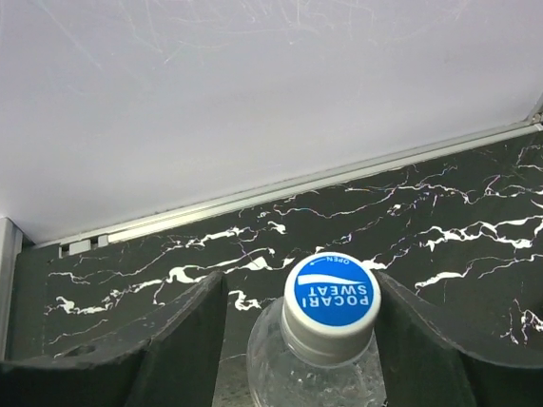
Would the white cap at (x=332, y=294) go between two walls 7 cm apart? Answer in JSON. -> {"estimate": true}
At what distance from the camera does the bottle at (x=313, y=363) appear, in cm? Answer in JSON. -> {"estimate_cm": 12.9}
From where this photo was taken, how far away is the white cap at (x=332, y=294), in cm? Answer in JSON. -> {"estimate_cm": 12.1}
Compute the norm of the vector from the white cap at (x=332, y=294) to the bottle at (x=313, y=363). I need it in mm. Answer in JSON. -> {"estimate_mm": 28}
